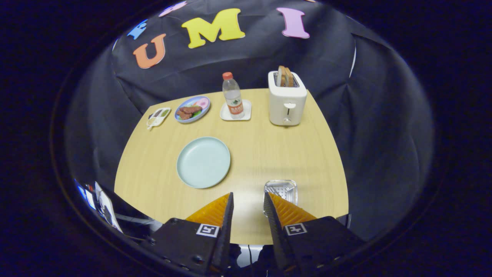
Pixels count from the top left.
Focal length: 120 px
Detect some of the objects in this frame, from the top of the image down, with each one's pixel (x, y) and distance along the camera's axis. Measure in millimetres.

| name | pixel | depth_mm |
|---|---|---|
| bread slice | [289, 76] | 356 |
| bread slice | [281, 78] | 370 |
| plastic water bottle | [231, 89] | 389 |
| blue oval plate | [204, 101] | 608 |
| white toaster | [286, 104] | 364 |
| brown meat piece | [191, 110] | 558 |
| white divided dish | [225, 114] | 549 |
| white divided dish | [156, 119] | 581 |
| light blue plate | [203, 163] | 412 |
| silver foil tray | [287, 189] | 325 |

